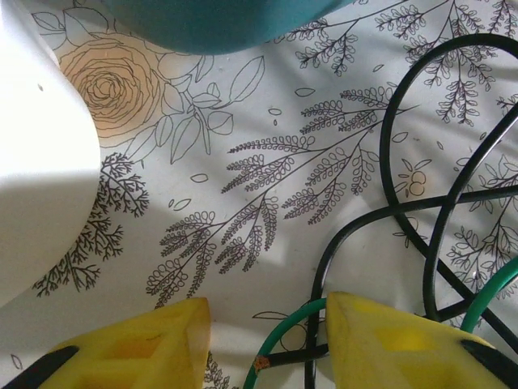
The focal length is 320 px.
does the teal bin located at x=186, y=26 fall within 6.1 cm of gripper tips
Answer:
nope
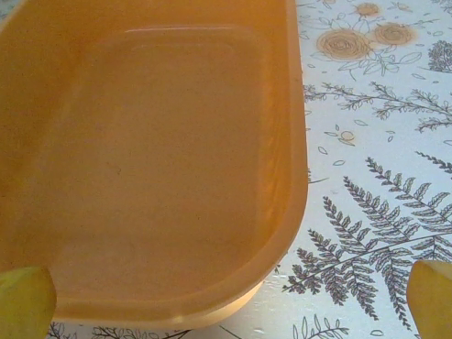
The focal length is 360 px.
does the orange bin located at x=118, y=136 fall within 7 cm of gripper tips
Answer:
nope
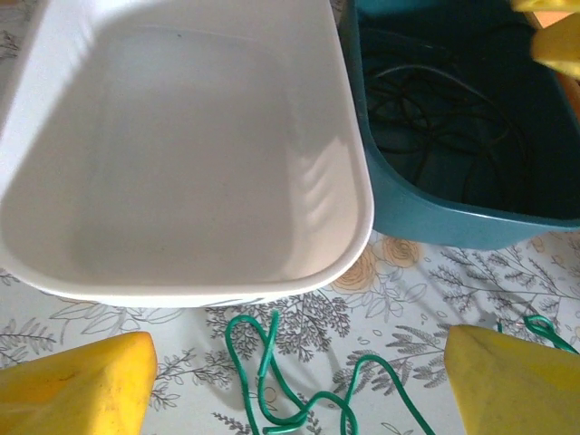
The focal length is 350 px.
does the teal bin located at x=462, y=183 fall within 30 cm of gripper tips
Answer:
yep
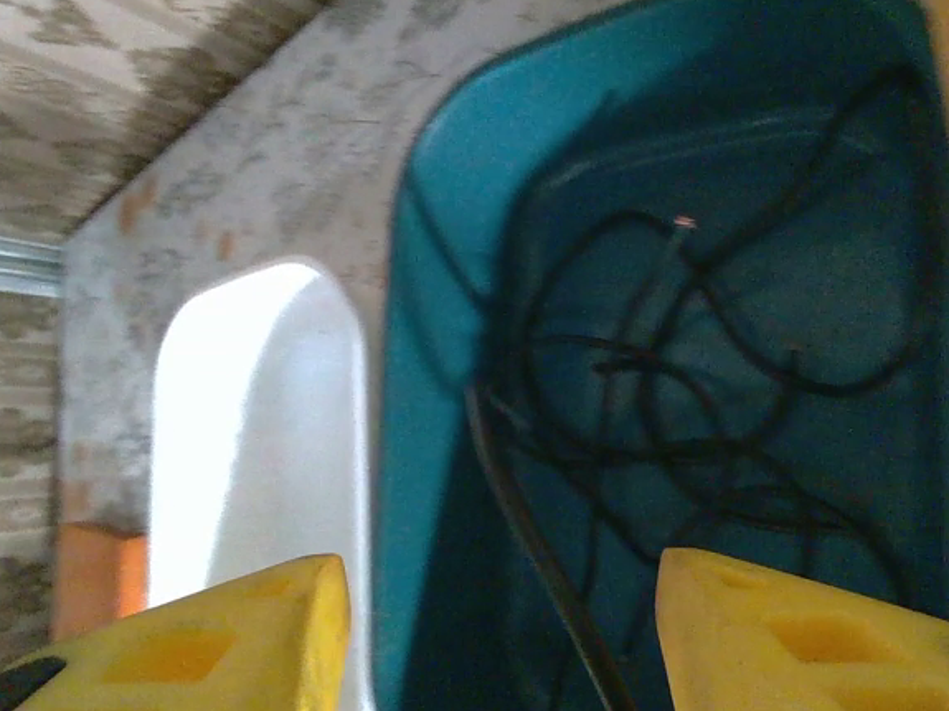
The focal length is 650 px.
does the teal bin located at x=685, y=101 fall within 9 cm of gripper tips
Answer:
nope
